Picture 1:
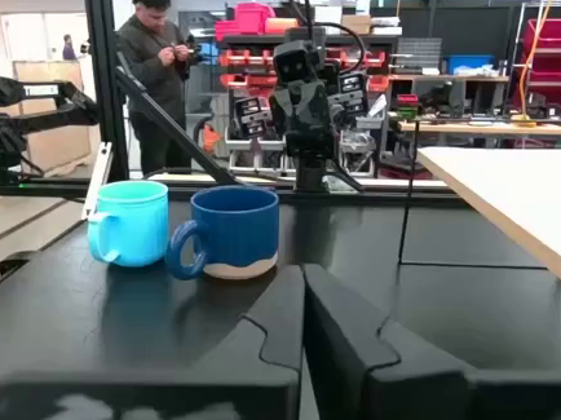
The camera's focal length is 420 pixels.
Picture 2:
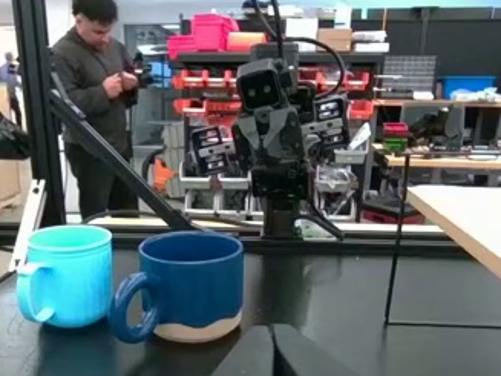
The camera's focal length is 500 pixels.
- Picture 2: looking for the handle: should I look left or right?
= left
